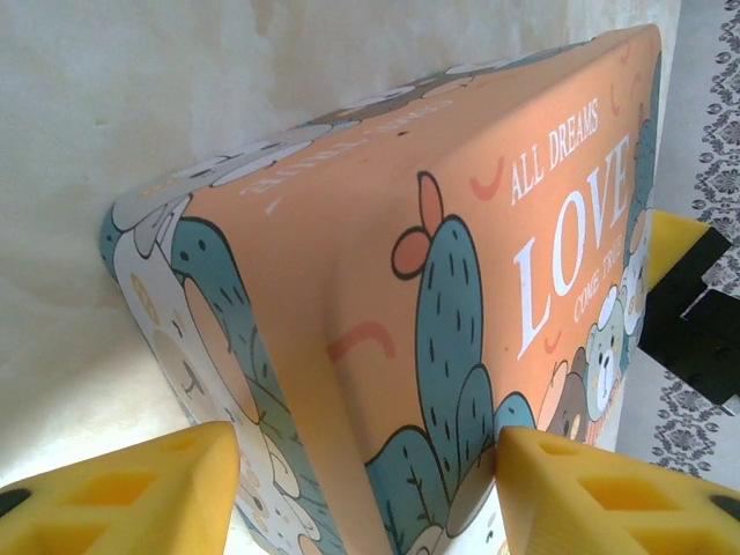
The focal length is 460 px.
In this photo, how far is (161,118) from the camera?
0.338ft

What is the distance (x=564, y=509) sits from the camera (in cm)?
6.3

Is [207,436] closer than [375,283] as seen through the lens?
No

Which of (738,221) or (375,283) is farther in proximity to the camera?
(738,221)

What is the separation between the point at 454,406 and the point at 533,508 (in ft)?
0.072

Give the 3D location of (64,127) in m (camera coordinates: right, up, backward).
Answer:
(-0.059, 0.030, -0.089)

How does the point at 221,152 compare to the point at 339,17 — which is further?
the point at 339,17

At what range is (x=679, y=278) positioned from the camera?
215mm

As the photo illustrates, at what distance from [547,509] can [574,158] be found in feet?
0.241

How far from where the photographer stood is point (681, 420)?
0.632 m

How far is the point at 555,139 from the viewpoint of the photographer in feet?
0.304

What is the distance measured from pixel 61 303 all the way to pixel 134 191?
0.091ft

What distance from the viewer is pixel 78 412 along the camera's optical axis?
9.9cm

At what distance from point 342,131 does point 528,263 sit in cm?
4.9

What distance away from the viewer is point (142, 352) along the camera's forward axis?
0.108 m

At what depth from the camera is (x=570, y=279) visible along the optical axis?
0.112m

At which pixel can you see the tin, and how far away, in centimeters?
(463,289), 7.0 centimeters

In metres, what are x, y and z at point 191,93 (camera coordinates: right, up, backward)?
(-0.041, 0.045, -0.107)
